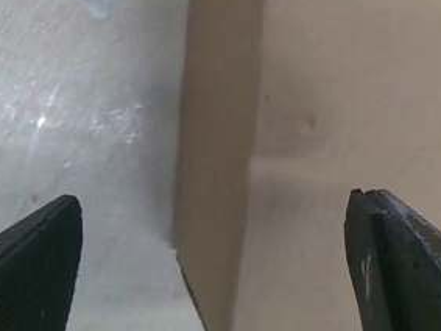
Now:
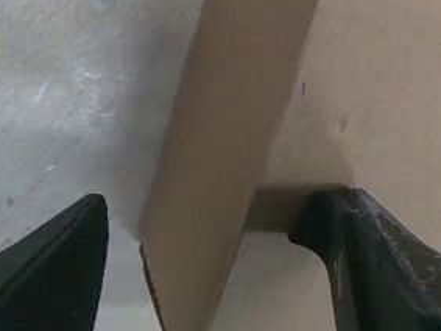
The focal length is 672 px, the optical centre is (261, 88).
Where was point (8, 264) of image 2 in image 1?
on the gripper
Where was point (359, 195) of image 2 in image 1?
moved
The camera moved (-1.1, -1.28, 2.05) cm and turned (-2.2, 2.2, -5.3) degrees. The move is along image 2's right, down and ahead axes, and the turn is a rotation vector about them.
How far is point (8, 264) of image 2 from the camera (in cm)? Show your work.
In image 1: it moves with the camera, so can't triangulate
Estimated depth ~ 10.0 cm
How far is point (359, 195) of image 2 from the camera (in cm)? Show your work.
In image 1: it moved, so can't triangulate
Estimated depth ~ 14.1 cm
